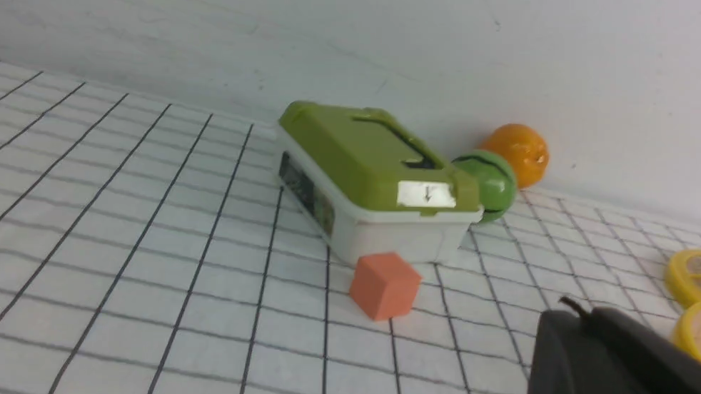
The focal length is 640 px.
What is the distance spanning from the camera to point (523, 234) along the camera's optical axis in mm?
687

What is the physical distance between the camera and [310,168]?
526mm

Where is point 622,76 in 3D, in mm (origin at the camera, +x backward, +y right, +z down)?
(-752, 311, -139)

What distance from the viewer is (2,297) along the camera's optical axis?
0.373 meters

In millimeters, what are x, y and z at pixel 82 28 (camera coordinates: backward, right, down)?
(-708, -297, -187)

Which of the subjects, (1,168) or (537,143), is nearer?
(1,168)

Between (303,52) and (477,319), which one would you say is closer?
(477,319)

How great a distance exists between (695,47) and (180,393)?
674 millimetres

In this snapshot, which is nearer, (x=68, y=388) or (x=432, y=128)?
(x=68, y=388)

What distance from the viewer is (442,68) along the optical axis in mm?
742

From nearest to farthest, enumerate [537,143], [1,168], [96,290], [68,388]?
[68,388], [96,290], [1,168], [537,143]

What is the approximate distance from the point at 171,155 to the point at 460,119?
0.344 meters

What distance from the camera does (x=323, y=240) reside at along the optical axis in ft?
1.792

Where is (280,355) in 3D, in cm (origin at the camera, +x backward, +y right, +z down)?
(-39.9, -4.3, 9.8)

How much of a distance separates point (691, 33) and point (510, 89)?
201 millimetres

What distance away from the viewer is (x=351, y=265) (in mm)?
515

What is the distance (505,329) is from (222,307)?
0.222 meters

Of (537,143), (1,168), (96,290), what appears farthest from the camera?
(537,143)

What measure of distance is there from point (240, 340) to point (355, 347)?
78mm

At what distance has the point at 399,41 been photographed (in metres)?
0.725

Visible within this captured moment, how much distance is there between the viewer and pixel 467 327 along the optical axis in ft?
1.605

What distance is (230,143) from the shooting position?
0.683m

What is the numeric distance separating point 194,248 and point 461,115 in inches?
15.97
